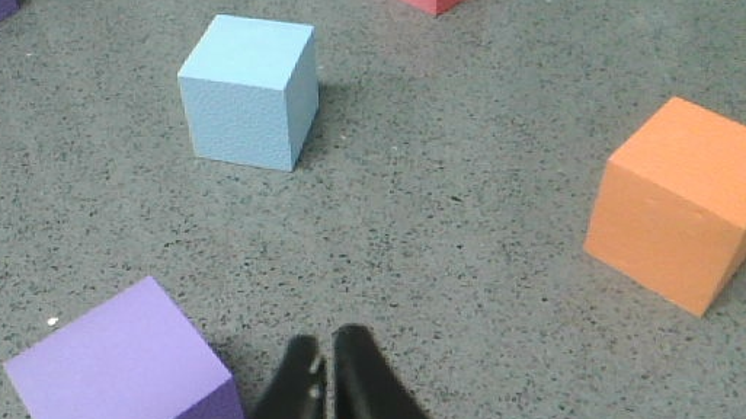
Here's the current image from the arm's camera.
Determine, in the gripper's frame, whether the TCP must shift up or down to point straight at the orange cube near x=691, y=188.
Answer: Down
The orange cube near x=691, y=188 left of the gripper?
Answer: No
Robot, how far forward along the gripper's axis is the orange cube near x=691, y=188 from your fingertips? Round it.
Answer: 18 centimeters
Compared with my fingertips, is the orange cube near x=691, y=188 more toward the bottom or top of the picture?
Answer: Top
